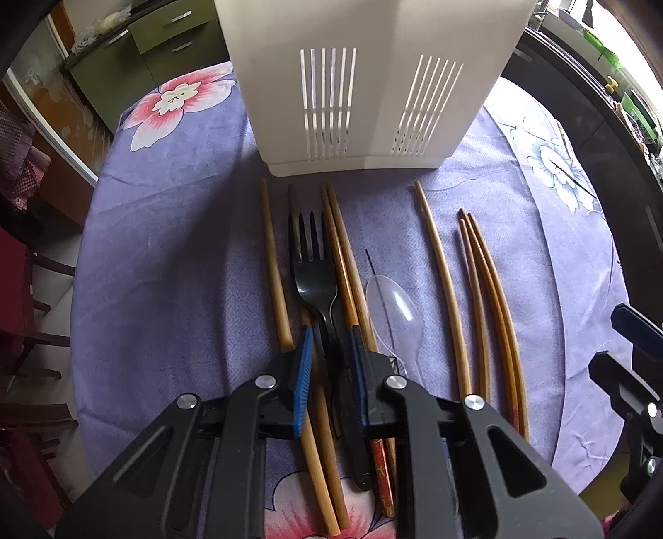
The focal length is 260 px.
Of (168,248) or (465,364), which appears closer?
(465,364)

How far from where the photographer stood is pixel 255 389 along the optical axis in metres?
0.076

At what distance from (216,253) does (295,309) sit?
62 millimetres

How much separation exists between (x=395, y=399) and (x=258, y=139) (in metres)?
0.142

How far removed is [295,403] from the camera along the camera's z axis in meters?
0.075

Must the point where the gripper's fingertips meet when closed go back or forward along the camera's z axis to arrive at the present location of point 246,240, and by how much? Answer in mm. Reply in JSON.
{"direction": "forward", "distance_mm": 23}

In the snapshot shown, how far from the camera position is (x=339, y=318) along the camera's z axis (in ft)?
0.458

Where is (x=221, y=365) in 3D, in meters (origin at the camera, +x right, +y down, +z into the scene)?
(-0.062, 0.054, 0.131)

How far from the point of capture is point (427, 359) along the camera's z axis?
0.440ft

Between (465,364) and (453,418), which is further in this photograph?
(465,364)

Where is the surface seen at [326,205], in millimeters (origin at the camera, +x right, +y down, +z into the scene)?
(-2, -42, 159)

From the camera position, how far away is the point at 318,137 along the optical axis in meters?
0.131

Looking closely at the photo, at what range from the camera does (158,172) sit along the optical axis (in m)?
0.172

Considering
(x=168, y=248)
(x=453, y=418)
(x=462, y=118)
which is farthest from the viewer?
(x=168, y=248)

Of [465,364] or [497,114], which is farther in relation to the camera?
[497,114]

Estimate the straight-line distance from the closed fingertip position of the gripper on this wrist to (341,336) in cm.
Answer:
0.9

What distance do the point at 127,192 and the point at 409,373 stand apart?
0.262m

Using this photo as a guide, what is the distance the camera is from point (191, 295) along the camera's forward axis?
14.2 cm

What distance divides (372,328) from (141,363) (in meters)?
0.153

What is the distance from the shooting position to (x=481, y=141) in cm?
18.8

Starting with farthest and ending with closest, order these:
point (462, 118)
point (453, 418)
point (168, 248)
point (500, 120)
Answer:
point (500, 120)
point (168, 248)
point (462, 118)
point (453, 418)

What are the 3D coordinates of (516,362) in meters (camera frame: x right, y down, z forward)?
(0.125, 0.061, 0.128)

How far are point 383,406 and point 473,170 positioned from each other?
193 mm

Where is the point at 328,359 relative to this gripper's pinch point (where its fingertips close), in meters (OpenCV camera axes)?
(0.000, 0.012, 0.002)

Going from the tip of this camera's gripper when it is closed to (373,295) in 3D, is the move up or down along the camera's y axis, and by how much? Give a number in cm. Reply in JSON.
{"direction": "up", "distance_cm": 2.1}

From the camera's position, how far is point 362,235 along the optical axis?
0.510 feet

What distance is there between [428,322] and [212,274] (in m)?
0.134
